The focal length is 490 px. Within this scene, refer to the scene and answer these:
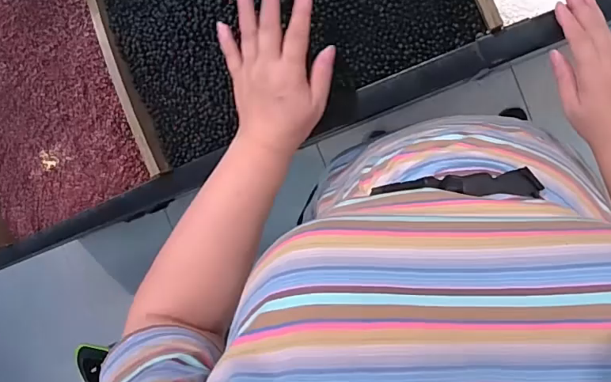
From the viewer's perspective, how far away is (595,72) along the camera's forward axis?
1.194 feet

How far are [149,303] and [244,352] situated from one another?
0.607 feet

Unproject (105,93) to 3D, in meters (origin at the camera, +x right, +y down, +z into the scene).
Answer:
(-0.271, -0.123, 0.608)

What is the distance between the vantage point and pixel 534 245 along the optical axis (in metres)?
0.230

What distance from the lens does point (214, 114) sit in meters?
0.558

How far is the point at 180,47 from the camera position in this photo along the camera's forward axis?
0.517m

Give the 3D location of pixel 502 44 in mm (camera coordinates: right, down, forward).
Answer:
(195, -144, 440)

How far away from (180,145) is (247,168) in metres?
0.185

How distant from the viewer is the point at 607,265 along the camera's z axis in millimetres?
220

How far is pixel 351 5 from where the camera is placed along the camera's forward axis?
458 millimetres

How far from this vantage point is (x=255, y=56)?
1.436ft

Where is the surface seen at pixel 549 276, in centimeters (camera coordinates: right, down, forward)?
(12.1, 4.6, 22.1)

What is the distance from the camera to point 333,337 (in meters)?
0.228

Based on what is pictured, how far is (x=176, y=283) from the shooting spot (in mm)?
397
